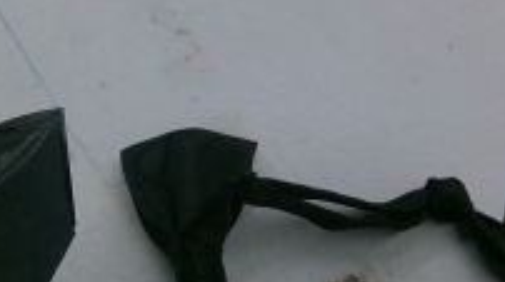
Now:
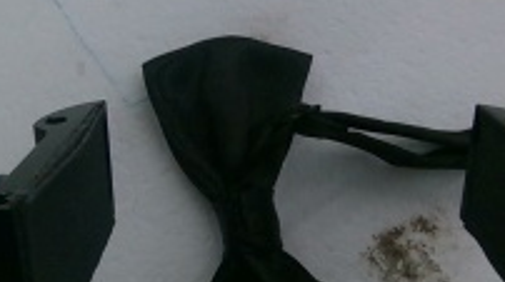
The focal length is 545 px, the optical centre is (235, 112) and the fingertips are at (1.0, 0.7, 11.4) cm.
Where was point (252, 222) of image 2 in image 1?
[200, 268]
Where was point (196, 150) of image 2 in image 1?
[158, 215]
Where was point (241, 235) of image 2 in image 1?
[190, 279]
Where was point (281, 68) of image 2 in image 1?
[231, 151]
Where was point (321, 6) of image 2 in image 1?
[268, 108]
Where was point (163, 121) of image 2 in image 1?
[134, 195]
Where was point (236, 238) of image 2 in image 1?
out of view
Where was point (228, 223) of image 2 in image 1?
[180, 271]
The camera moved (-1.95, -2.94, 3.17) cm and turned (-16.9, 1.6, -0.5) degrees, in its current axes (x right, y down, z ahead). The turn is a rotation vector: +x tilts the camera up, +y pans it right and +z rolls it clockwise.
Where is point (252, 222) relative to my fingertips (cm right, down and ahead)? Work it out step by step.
Match in image 1: (200, 268)
Lens distortion: small
With the camera's turn undone = (200, 268) rotated by (16.9, -1.6, 0.5) degrees = (186, 103)
Shift in y = 103 - 222 = -119 px
Pixels from centre = 103 - 112 = -9 px
Depth = (focal length * move down - pixels from centre * move ahead) / shift = (545 * (-2.94) - (-9) * 3.17) / (-119) = (-1602.3 - (-28.53)) / (-119) = -1573.77 / (-119) = 13.2 cm
Right of the camera = (x - centre x) * depth / focal length = (252 - 235) * 13.2 / 545 = 0.4 cm
Down from the camera = (y - centre y) * depth / focal length = (222 - 112) * 13.2 / 545 = 2.7 cm
Offset = (right, down, depth) - fingertips = (0.4, 2.7, 13.2) - (1.0, 0.7, 11.4) = (-0.6, 2.0, 1.8) cm
If I closed now, would that point be between the fingertips? no
